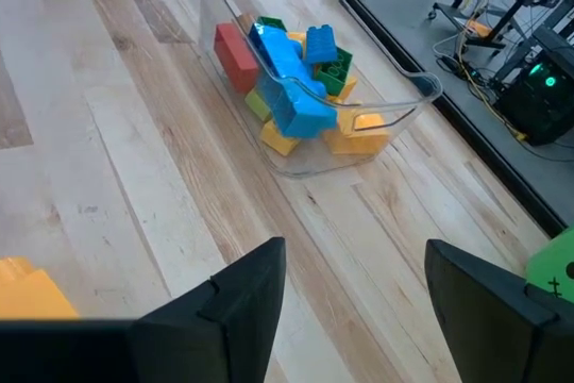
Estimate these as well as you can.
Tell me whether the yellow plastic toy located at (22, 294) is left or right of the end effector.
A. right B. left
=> B
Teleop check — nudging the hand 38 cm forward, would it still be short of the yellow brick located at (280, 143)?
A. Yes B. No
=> B
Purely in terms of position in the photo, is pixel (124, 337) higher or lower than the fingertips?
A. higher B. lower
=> B
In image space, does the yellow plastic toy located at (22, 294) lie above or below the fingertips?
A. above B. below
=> B
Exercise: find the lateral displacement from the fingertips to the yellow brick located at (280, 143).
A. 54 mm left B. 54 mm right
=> A
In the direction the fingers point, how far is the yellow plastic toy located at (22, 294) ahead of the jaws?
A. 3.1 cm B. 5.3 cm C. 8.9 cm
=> B
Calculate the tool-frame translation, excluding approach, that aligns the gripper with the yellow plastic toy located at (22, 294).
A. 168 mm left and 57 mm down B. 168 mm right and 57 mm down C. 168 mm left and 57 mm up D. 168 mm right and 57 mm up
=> A
